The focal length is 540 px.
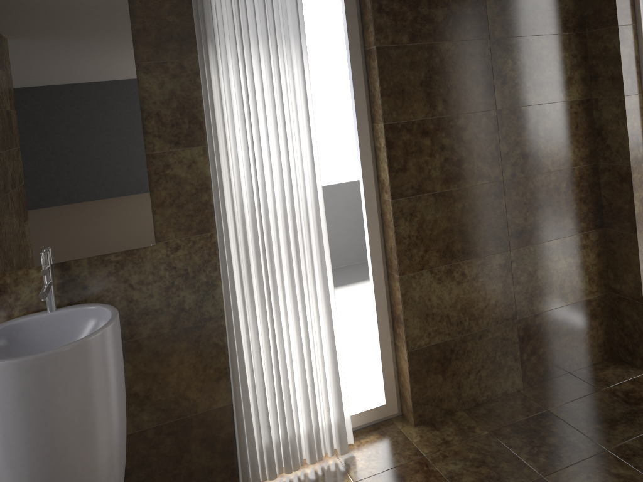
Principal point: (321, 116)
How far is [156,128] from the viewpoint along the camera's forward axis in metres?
2.15

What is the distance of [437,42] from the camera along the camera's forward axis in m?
2.61

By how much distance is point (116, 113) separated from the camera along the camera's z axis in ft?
6.86

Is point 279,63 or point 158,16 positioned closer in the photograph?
point 158,16

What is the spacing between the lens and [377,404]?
2.60 m

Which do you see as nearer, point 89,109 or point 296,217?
point 89,109

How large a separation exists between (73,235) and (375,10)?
1.57m

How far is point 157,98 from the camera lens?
216 centimetres

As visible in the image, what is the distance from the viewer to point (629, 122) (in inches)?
109

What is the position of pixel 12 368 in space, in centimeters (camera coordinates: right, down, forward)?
(-90, 73, 158)

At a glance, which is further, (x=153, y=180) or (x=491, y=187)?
(x=491, y=187)

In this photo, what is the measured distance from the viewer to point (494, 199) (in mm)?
2710

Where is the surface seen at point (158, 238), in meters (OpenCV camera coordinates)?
(-0.65, 0.48, 2.15)

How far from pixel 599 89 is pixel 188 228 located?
2.22 metres

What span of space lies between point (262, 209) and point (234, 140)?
0.32 metres

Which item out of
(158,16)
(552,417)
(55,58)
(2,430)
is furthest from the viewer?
(552,417)

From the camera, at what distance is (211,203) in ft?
7.29

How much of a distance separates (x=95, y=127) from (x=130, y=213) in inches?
14.0

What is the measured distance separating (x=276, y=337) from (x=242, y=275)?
1.05 ft

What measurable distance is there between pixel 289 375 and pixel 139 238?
2.85 feet

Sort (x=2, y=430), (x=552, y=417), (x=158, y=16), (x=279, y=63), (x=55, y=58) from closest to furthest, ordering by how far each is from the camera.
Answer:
(x=2, y=430)
(x=55, y=58)
(x=158, y=16)
(x=279, y=63)
(x=552, y=417)

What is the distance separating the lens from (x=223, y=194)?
2196 mm

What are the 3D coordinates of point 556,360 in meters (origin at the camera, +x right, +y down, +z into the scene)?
(1.22, 1.28, 2.83)
